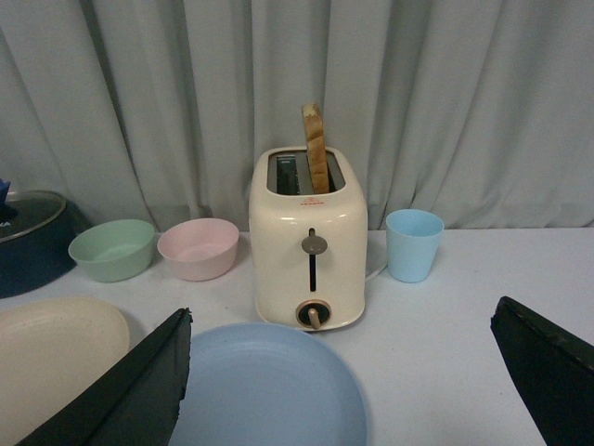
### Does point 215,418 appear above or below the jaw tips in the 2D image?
Below

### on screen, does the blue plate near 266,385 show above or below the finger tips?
Below

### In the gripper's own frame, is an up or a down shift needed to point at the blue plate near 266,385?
Down

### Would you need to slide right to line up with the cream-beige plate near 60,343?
Nope

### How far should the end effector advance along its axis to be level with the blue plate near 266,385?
16.5 centimeters

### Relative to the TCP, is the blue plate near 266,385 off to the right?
Nope

